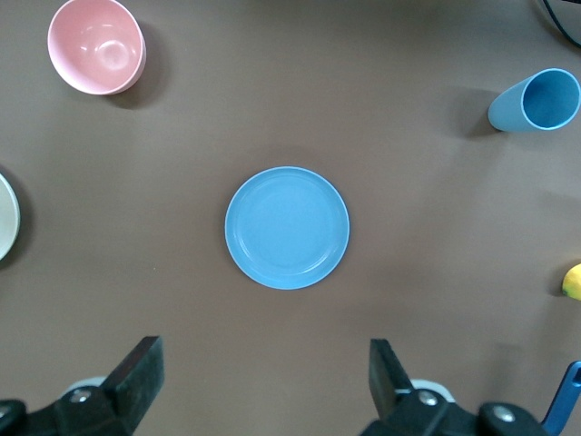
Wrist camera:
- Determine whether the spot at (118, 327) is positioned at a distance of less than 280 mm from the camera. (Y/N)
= N
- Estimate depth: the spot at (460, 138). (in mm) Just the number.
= 565
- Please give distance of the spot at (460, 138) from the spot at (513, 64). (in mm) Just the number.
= 139
